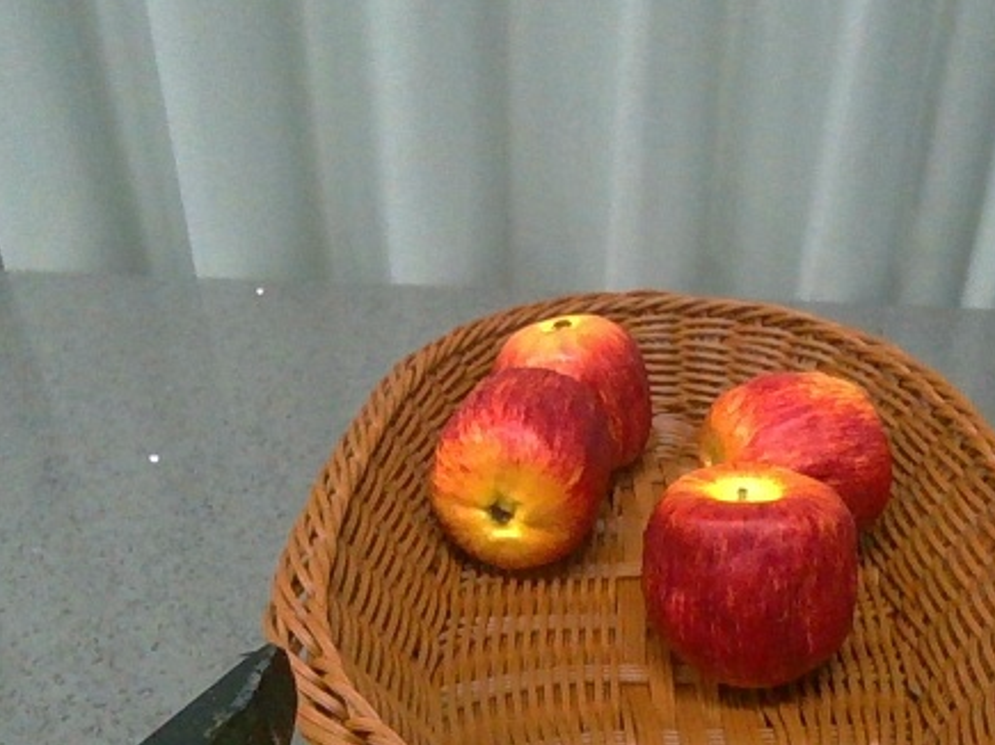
To be level with the red apple at x=584, y=346, the gripper must still advance 27.5 centimetres.
The horizontal offset in the image from the tool tip to the red apple at x=584, y=346 is 0.7 centimetres left.
